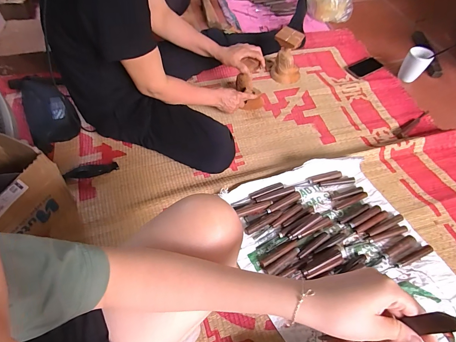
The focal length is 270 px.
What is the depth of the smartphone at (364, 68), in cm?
112.8
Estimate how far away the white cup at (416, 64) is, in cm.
105.5
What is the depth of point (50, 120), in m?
0.857
